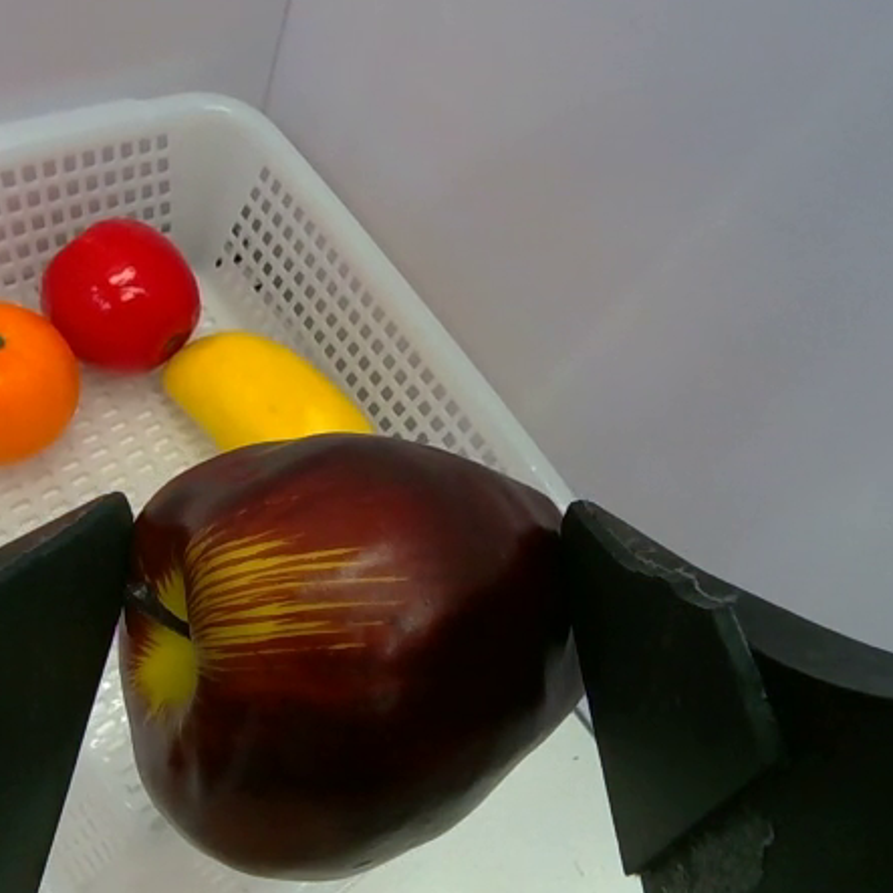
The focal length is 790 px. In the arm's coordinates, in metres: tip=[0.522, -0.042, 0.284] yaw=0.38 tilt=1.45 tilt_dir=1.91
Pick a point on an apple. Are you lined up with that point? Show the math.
Apple: at (357, 603)
Where the gripper would land if it went straight down: (344, 521)
Offset right in the picture ≈ -0.004 m
Offset up in the picture ≈ -0.027 m
Picture right, in the arm's axes = (cos(yaw), sin(yaw)) = (cos(0.38), sin(0.38)) = (0.929, 0.371)
Picture up, in the arm's axes = (-sin(yaw), cos(yaw)) = (-0.371, 0.929)
Move = offset right * picture right + offset up * picture up = -0.004 * (0.929, 0.371) + (-0.027) * (-0.371, 0.929) = (0.006, -0.027) m
New position = tip + move = (0.522, -0.042) + (0.006, -0.027) = (0.528, -0.069) m
Length of the move = sqrt(0.006^2 + (-0.027)^2) = 0.028 m
Lined up (within 0.02 m)? 0.028 >= 0.02, so no
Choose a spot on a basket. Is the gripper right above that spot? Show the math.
Basket: at (337, 321)
Where the gripper would land if it went straight down: (344, 521)
Offset right in the picture ≈ 0.039 m
Offset up in the picture ≈ 0.215 m
Picture right, in the arm's axes = (cos(yaw), sin(yaw)) = (cos(0.38), sin(0.38)) = (0.929, 0.371)
Picture up, in the arm's axes = (-sin(yaw), cos(yaw)) = (-0.371, 0.929)
Move = offset right * picture right + offset up * picture up = 0.039 * (0.929, 0.371) + 0.215 * (-0.371, 0.929) = (-0.044, 0.214) m
New position = tip + move = (0.522, -0.042) + (-0.044, 0.214) = (0.478, 0.172) m
Length of the move = sqrt((-0.044)^2 + 0.214^2) = 0.218 m
Lined up (within 0.02 m)? 0.218 >= 0.02, so no
